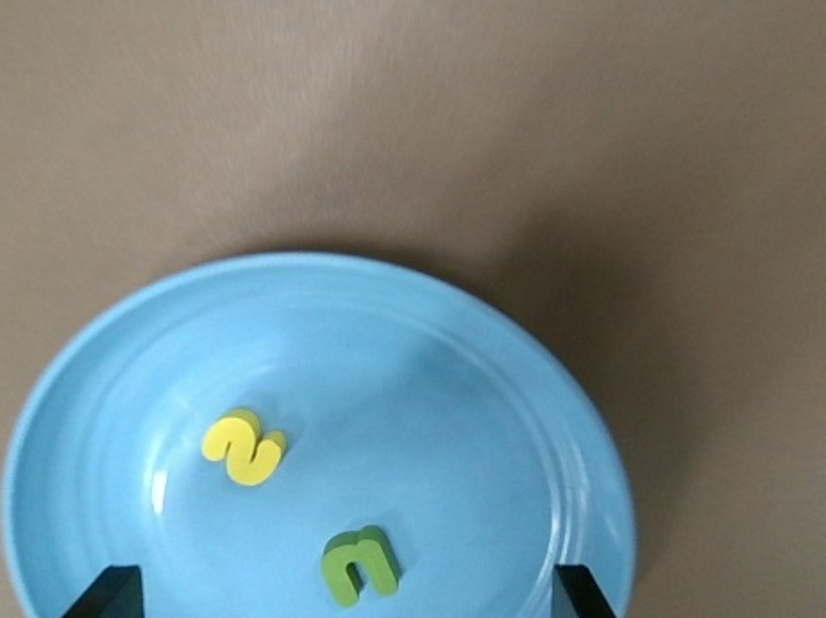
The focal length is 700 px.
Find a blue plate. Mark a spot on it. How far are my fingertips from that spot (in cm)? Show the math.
Where the fingertips would meet: pixel (350, 580), depth ~ 16.4 cm
Blue plate: pixel (102, 400), depth ~ 22.1 cm
Ahead = object depth - fingertip depth = 22.1 - 16.4 = 5.7 cm
Right of the fingertips ~ -8.3 cm
Down from the fingertips ~ -3.6 cm
Straight-line distance = sqrt(ahead**2 + right**2 + down**2) = sqrt(5.7**2 + (-8.3)**2 + (-3.6)**2) = 10.7 cm
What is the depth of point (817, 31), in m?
0.193
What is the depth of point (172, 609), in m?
0.245
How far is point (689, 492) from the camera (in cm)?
23.3
